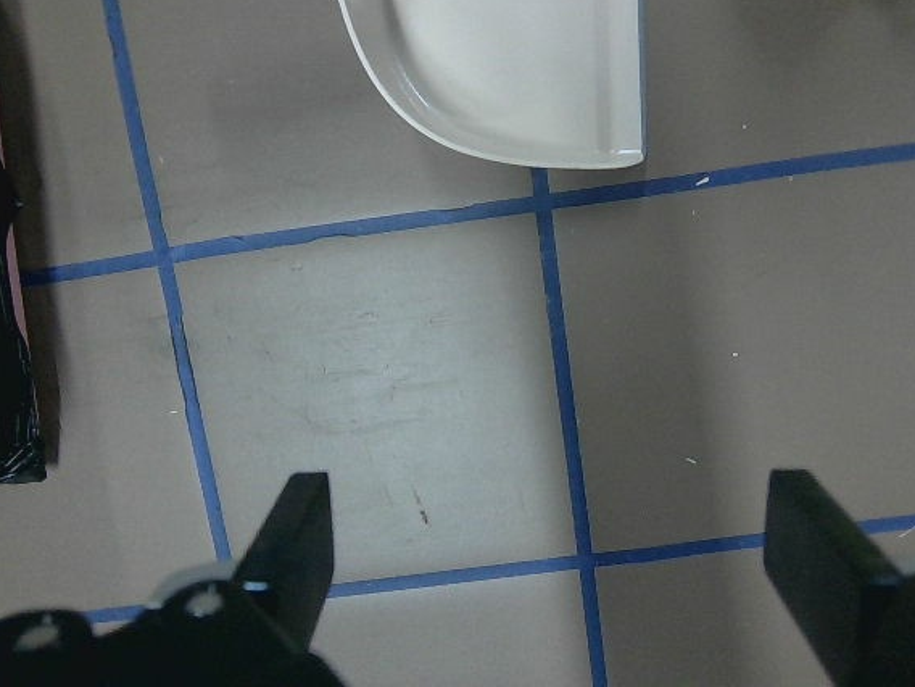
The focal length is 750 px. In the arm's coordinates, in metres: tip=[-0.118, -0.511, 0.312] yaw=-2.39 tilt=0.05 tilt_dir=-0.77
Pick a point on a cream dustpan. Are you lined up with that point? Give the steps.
Cream dustpan: pixel (500, 28)
Spot straight below the gripper: (528, 283)
Offset right in the picture ~ -0.014 m
Offset up in the picture ~ 0.152 m
Picture right, in the arm's axes = (cos(yaw), sin(yaw)) = (cos(-2.39), sin(-2.39)) = (-0.731, -0.683)
Picture up, in the arm's axes = (-sin(yaw), cos(yaw)) = (0.683, -0.731)
Move = offset right * picture right + offset up * picture up = -0.014 * (-0.731, -0.683) + 0.152 * (0.683, -0.731) = (0.114, -0.102) m
Goal = tip + move = (-0.118, -0.511) + (0.114, -0.102) = (-0.004, -0.613) m
Distance to move = sqrt(0.114**2 + (-0.102)**2) = 0.153 m
Lined up (within 0.02 m)? 0.153 >= 0.02, so no
